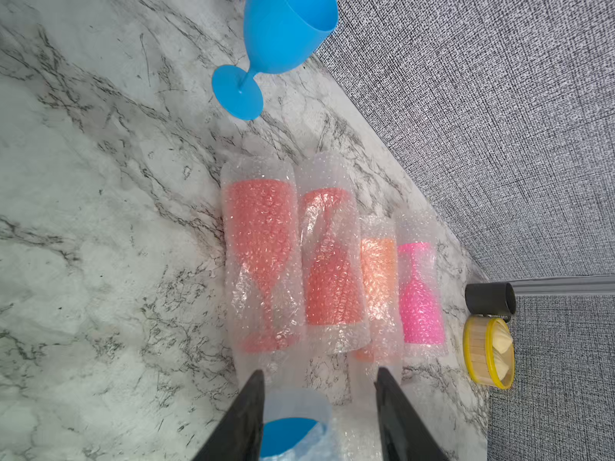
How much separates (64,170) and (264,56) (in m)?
0.22

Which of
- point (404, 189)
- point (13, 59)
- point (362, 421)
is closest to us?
point (13, 59)

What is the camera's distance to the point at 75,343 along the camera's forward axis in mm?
229

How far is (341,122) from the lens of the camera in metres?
0.51

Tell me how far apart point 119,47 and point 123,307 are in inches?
10.34

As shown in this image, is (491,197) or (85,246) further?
(491,197)

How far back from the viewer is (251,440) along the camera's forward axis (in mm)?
82

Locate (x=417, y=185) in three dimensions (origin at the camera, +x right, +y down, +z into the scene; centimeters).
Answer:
(29.4, -11.1, 67.9)

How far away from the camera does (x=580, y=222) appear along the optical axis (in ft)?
1.97

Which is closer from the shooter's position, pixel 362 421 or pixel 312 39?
pixel 312 39

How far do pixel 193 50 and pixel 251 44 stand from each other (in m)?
0.12

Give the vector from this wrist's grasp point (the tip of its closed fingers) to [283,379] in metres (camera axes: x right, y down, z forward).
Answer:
(-0.028, 0.091, 0.168)

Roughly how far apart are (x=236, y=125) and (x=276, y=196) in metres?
0.15

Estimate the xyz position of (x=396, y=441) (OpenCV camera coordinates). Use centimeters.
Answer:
(2.1, 4.7, 5.9)

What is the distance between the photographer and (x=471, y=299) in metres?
0.68

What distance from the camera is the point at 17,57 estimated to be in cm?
24.3

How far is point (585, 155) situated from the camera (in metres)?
0.49

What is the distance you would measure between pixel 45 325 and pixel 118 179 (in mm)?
134

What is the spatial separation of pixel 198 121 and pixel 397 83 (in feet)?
1.32

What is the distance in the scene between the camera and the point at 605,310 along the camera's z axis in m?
0.65

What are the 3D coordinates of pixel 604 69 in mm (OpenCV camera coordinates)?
(472, -241, 397)

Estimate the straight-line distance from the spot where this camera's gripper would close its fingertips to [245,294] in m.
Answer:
0.19

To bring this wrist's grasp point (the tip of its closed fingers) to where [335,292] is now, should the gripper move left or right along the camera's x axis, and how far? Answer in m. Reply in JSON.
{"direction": "right", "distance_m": 0.032}

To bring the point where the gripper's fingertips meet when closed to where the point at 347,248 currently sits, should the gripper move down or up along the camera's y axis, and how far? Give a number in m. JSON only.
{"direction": "up", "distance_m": 0.029}

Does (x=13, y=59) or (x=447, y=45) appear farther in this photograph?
(x=447, y=45)

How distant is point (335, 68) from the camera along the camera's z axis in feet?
1.76

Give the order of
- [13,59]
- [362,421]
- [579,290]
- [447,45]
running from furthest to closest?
1. [579,290]
2. [447,45]
3. [362,421]
4. [13,59]
